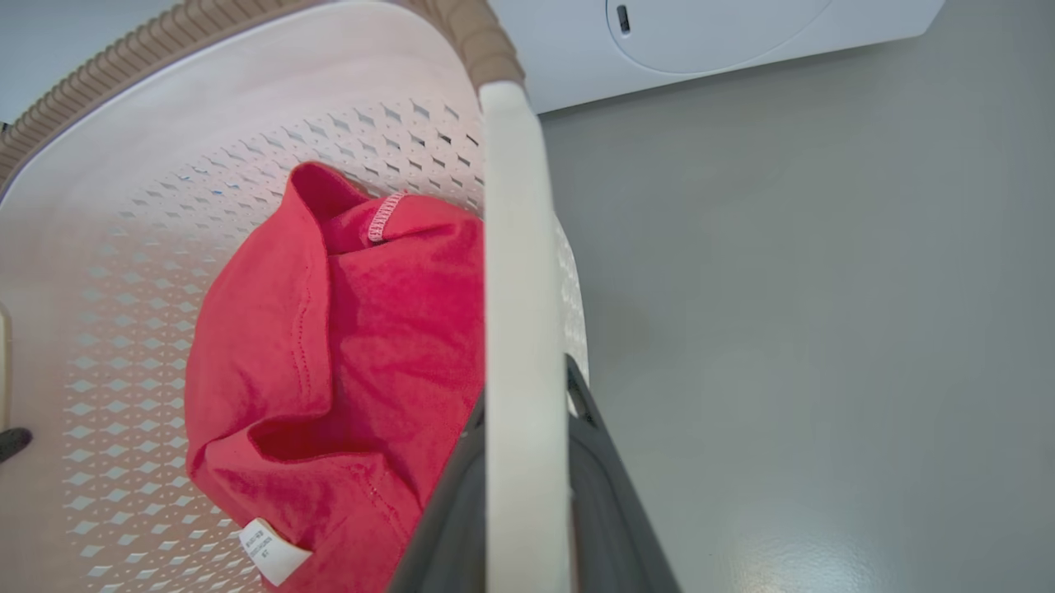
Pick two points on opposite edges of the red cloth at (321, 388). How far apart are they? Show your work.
True size ≈ 14.1 cm
Edge pixels: (259, 517), (415, 195)
Apparent size = √((415 - 259)² + (517 - 195)²) = 358 px
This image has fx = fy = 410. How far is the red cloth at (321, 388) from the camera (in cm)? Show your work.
Depth = focal length × true size / apparent size = 410 × 14.1 / 358 = 16.1 cm
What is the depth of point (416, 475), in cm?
15.7
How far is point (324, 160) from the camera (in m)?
0.16
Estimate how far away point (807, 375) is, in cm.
16.8
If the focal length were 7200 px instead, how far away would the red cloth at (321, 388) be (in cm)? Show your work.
Depth = focal length × true size / apparent size = 7200 × 14.1 / 358 = 283.6 cm
